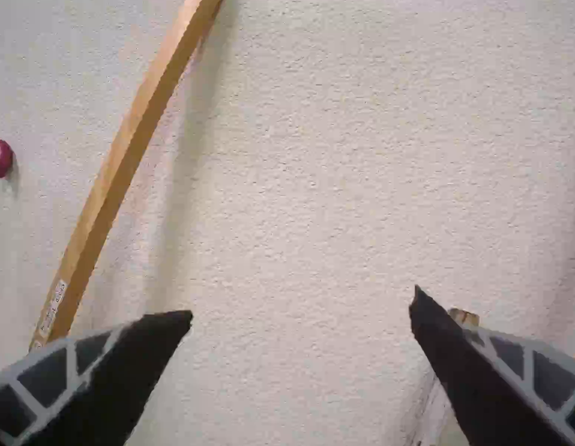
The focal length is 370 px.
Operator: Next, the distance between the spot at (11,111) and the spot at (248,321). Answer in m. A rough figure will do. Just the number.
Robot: 0.39
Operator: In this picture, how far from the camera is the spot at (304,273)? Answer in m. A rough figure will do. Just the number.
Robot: 0.30
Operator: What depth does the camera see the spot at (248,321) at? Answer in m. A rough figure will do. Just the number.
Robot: 0.32
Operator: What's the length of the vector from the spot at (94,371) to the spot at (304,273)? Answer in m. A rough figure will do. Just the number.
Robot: 0.23
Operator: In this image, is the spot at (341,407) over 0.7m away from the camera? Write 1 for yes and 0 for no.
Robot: 0
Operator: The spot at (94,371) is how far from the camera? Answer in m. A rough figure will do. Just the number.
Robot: 0.07
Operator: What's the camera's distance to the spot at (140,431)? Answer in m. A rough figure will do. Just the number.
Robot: 0.36
